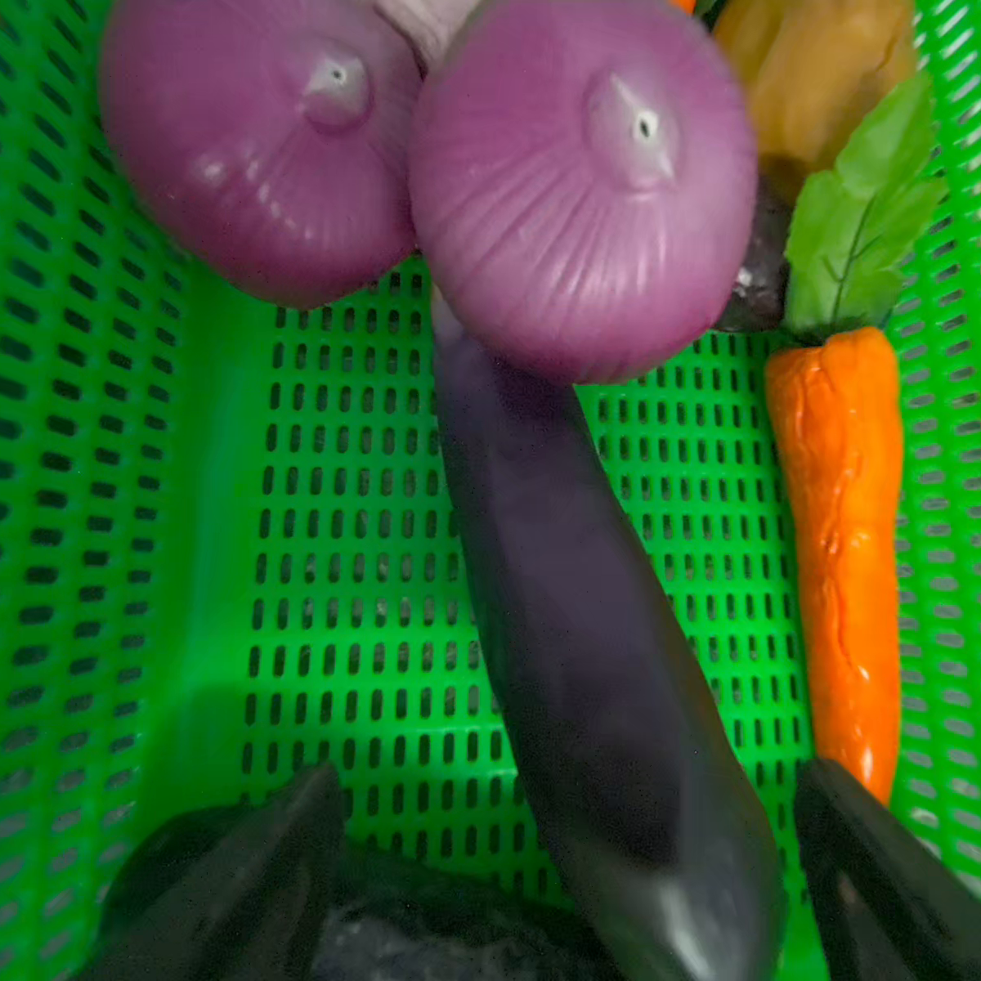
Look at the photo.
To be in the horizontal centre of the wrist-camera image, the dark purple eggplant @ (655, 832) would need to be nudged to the left.
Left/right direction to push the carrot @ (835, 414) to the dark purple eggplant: left.
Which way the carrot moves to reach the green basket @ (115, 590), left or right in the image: left.
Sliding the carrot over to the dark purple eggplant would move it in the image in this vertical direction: down.
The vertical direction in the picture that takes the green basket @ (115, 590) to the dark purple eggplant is down.
